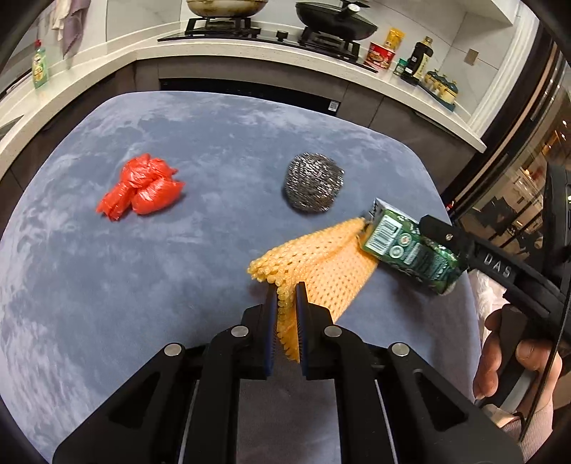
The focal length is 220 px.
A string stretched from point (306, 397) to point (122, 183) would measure 230 mm.
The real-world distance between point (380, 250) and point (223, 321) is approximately 140 mm.
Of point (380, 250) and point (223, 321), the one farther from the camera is point (380, 250).
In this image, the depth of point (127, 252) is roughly 153 mm.
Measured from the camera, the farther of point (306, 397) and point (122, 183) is point (122, 183).
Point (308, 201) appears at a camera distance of 200 mm.
